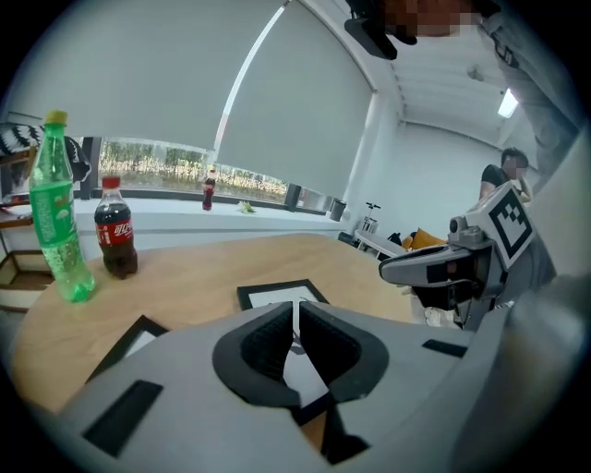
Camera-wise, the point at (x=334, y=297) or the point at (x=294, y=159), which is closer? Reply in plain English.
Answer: Of the point at (x=334, y=297) and the point at (x=294, y=159), the lower depth value goes to the point at (x=334, y=297).
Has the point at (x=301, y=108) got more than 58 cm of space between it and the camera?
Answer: Yes
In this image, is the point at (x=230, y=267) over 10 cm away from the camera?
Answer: Yes
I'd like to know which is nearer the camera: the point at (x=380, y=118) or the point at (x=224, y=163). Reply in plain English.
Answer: Of the point at (x=380, y=118) and the point at (x=224, y=163), the one in front from the camera's view is the point at (x=224, y=163).
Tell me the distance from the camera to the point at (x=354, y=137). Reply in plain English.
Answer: The point at (x=354, y=137) lies at roughly 163.5 cm from the camera.
